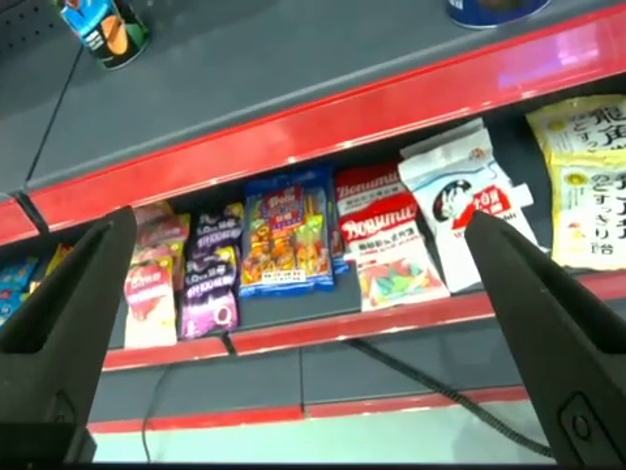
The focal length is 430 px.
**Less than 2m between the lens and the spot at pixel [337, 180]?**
yes

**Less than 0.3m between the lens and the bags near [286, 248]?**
no

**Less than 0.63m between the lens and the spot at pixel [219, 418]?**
no

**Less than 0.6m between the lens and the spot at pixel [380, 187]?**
no

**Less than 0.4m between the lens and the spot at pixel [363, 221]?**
no

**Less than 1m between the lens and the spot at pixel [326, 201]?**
yes

